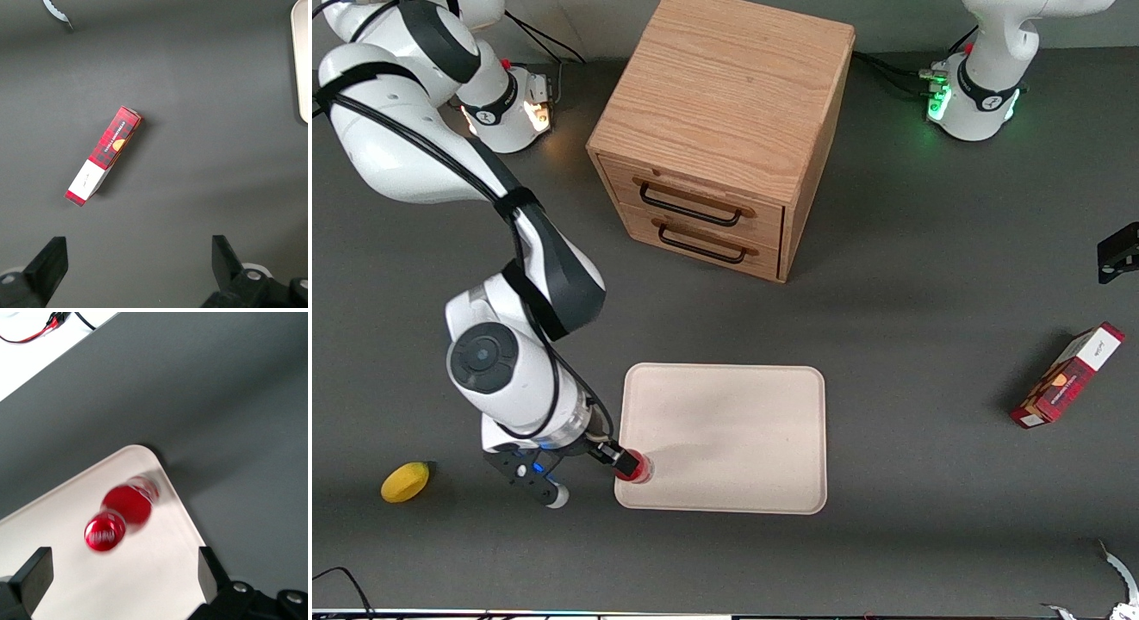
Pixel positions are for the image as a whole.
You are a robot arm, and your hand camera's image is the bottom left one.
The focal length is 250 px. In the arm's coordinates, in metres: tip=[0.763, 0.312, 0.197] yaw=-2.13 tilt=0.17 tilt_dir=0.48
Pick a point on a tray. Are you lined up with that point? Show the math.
Tray: at (58, 568)
Spot straight below the gripper: (141, 517)
Error right in the image ≈ -0.148 m
Error up in the image ≈ -0.109 m
Image right, in the arm's axes = (cos(yaw), sin(yaw)) = (cos(-2.13), sin(-2.13)) = (-0.531, -0.848)
Image up, in the arm's axes = (-sin(yaw), cos(yaw)) = (0.848, -0.531)
Move = error right × image right + error up × image up = -0.148 × (-0.531, -0.848) + (-0.109) × (0.848, -0.531) = (-0.014, 0.183) m
Target = tip + move = (0.763, 0.312) + (-0.014, 0.183) = (0.749, 0.495) m
Length of the move = √((-0.014)² + 0.183²) = 0.184 m
Lined up (within 0.02 m)? 0.184 ≥ 0.02, so no
